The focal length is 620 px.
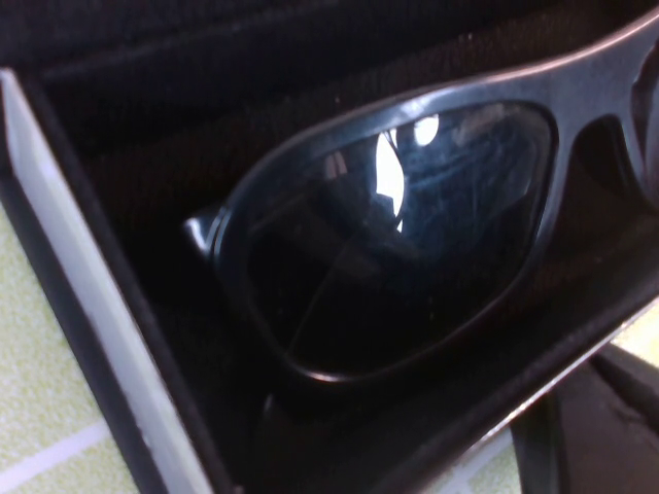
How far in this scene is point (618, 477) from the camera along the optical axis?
7.0 cm

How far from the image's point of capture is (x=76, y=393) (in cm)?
9.7

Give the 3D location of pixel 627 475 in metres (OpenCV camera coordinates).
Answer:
(0.034, 0.025, 0.070)

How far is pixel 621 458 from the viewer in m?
0.07

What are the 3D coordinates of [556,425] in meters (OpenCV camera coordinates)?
(0.030, 0.022, 0.082)

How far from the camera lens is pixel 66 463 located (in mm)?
94

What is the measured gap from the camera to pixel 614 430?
0.270ft

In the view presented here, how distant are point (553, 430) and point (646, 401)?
0.02 metres

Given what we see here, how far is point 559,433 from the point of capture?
0.261 feet

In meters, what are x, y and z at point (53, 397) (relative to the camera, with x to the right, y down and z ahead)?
(-0.041, 0.022, 0.095)

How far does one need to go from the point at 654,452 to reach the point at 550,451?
15 mm

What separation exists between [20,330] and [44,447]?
18mm

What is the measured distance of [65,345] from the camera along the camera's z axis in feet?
0.32

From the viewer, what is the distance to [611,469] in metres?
0.07

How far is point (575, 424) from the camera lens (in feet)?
0.27
